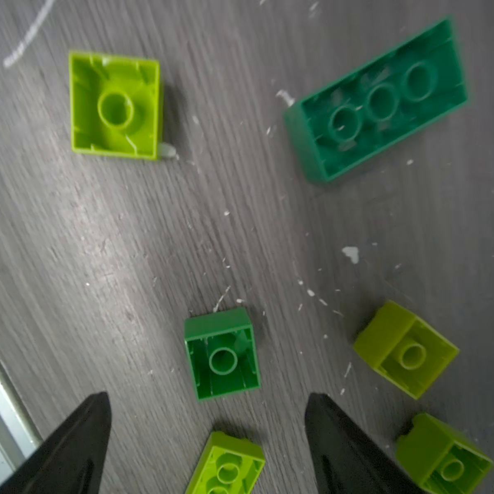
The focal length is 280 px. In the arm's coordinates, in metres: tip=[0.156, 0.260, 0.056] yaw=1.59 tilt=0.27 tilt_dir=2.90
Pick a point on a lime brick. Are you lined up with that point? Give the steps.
Lime brick: at (228, 464)
Spot straight below the gripper: (210, 348)
Error right in the image ≈ 0.011 m
Error up in the image ≈ -0.071 m
Image right, in the arm's axes = (cos(yaw), sin(yaw)) = (cos(1.59), sin(1.59)) = (-0.019, 1.000)
Image up, in the arm's axes = (-sin(yaw), cos(yaw)) = (-1.000, -0.019)
Move = error right × image right + error up × image up = 0.011 × (-0.019, 1.000) + (-0.071) × (-1.000, -0.019) = (0.071, 0.012) m
Target = tip + move = (0.156, 0.260) + (0.071, 0.012) = (0.227, 0.272) m
Distance to move = √(0.071² + 0.012²) = 0.072 m
Lined up (within 0.02 m)? 0.072 ≥ 0.02, so no
